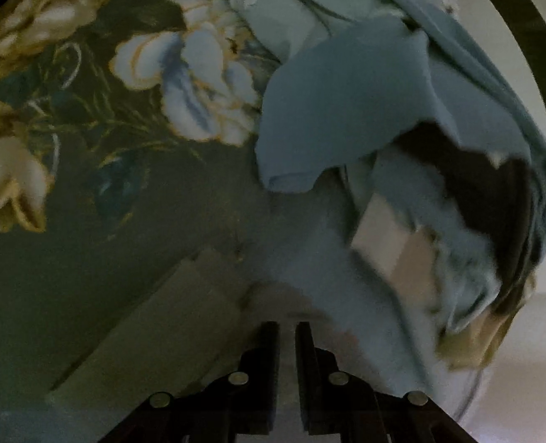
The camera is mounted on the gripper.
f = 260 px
### between the spot at 93,120 and the spot at 492,275 which is further from camera
Format: JSON
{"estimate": "spot at 492,275"}

### Camera-to-blue cloth at 347,99 range (centimetres)? Format: JSON
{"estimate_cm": 16.4}

### What's the distance from my viewpoint to the spot at 241,95 (centimetres)? Format: JSON
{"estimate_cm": 20.1}

